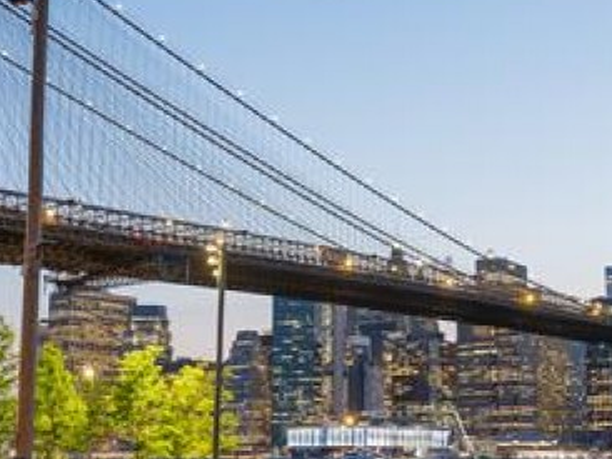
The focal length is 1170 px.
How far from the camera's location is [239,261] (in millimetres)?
66092

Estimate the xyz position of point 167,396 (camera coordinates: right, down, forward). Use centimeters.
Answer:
(-640, 774, 5393)

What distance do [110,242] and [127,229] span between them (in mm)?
2534

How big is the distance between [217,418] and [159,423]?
1673cm

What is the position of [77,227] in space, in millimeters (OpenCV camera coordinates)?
(-11787, -66, 60535)

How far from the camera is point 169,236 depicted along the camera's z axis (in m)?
65.7

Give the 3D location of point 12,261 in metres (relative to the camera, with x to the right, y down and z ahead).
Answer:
(-16.18, 1.77, 64.72)

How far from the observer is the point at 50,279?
57315 millimetres

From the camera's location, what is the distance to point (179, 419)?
54011mm

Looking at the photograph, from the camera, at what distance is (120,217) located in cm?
6445

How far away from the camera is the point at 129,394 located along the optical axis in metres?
53.3

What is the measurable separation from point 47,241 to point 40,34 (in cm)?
4354

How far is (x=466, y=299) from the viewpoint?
79.2 metres

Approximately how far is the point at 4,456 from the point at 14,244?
1662 centimetres

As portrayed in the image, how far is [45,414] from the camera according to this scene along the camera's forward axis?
49.1m

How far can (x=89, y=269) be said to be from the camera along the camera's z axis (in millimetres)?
64785
